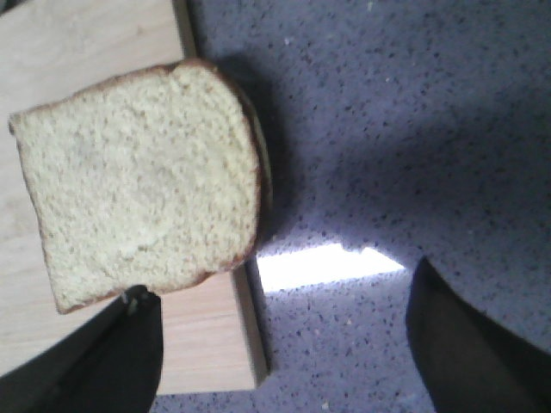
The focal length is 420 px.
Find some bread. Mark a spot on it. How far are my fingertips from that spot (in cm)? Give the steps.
Where the fingertips would meet: pixel (283, 312), depth ≈ 11.7 cm
Bread: pixel (142, 165), depth ≈ 21.5 cm
Forward = object depth − fingertip depth = 21.5 − 11.7 = 9.8 cm
Right of the fingertips ≈ -6.9 cm
Down from the fingertips ≈ -4.8 cm
Straight-line distance = √(forward² + right² + down²) = √(9.8² + (-6.9)² + (-4.8)²) = 12.9 cm
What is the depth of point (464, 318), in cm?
8.8
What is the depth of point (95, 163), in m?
0.225
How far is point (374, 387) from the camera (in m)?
0.218
